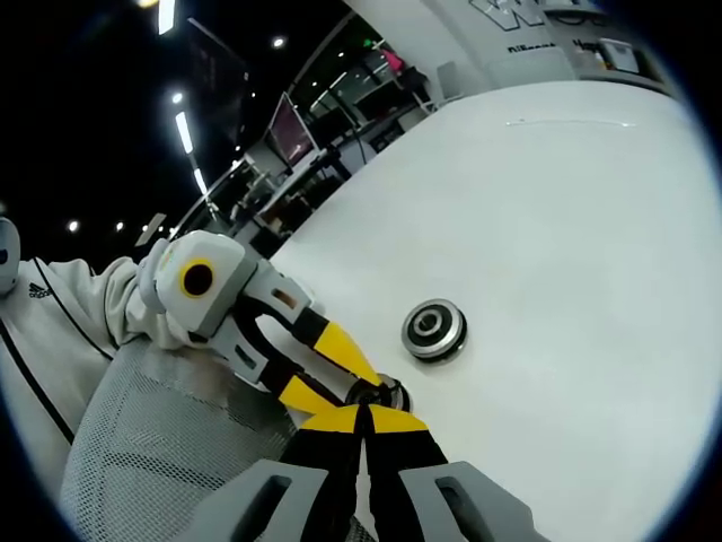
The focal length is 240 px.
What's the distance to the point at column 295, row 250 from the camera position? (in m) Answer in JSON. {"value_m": 0.496}
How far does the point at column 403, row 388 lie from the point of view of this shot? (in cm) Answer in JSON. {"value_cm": 13.7}
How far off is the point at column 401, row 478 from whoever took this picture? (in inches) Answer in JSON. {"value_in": 2.0}
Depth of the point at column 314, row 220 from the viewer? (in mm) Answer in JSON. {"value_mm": 566}
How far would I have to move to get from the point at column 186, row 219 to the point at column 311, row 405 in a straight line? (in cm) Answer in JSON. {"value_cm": 567.0}
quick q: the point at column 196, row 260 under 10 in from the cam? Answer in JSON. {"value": true}
